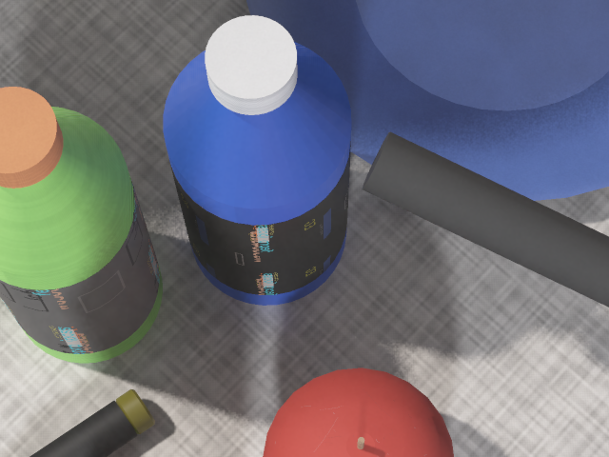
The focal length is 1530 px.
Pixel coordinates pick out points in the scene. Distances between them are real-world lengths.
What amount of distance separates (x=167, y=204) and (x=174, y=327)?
0.181ft

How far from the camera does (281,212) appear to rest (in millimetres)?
540

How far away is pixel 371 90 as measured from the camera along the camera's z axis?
66.6 centimetres

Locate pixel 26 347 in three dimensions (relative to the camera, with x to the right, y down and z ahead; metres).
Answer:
(-0.117, 0.050, 0.639)

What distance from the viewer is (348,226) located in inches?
25.82

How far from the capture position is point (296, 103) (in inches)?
20.28

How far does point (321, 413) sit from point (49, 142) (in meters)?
0.153

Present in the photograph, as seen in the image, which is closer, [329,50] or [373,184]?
[373,184]

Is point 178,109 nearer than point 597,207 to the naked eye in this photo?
Yes

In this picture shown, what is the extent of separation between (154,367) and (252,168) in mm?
145

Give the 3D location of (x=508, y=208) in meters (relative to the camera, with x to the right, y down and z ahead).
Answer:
(0.069, -0.007, 0.512)

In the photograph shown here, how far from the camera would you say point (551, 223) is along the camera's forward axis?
1.685 ft

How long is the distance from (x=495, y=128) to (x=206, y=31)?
0.137 metres

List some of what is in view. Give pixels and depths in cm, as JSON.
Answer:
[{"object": "bottle", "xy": [261, 162], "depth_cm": 52.1}]

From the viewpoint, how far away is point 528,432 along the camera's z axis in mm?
625

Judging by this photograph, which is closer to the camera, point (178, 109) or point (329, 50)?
point (178, 109)

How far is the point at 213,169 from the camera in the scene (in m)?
0.527

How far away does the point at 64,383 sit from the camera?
63.4cm
